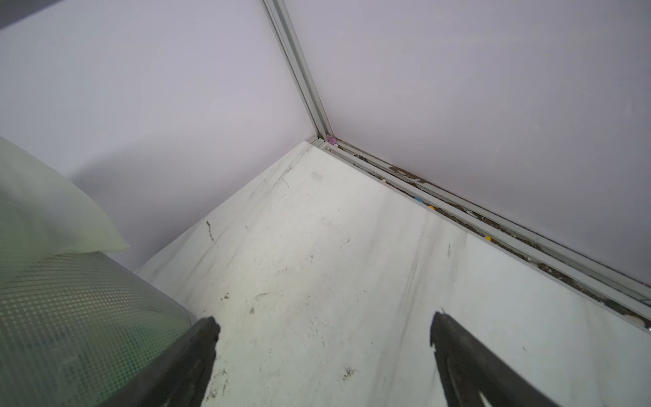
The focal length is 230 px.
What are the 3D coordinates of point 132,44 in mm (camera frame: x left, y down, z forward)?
(297, -224, 356)

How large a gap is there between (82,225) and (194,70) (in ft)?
1.015

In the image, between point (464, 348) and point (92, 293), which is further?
point (92, 293)

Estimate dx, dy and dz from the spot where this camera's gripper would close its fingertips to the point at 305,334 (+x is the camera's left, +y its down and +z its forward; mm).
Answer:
(19, 93, 163)

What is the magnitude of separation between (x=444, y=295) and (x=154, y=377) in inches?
9.64

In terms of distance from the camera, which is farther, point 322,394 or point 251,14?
point 251,14

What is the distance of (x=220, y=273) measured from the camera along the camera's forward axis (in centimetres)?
36.9

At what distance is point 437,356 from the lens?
0.092m

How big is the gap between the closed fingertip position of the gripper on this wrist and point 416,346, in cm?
16.8

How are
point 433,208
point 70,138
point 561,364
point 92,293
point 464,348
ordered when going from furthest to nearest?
point 70,138, point 433,208, point 92,293, point 561,364, point 464,348

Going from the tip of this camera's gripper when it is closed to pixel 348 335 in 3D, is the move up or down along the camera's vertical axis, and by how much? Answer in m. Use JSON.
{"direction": "down", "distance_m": 0.085}

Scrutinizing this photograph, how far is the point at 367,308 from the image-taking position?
0.828 ft

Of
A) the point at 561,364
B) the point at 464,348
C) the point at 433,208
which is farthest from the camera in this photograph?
the point at 433,208

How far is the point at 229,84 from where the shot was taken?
450mm

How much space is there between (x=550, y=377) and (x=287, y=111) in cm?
54.4

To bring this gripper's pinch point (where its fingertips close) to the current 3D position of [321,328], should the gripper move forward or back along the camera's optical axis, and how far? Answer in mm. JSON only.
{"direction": "forward", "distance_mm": 162}

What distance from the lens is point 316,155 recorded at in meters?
0.493

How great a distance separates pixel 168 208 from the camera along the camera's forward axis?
47.6 centimetres

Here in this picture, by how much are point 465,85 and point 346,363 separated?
0.294 m

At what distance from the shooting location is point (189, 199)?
19.37 inches

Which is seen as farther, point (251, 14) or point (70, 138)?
point (251, 14)

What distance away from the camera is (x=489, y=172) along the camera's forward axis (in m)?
0.282

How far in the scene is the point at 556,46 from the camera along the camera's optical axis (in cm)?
17.1

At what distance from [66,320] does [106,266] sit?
6.2cm

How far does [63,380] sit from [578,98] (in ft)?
1.448

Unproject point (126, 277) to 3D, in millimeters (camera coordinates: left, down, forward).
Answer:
(214, 80, 249)

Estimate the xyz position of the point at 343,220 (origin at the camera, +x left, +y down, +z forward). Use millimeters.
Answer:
(-32, 31, 348)
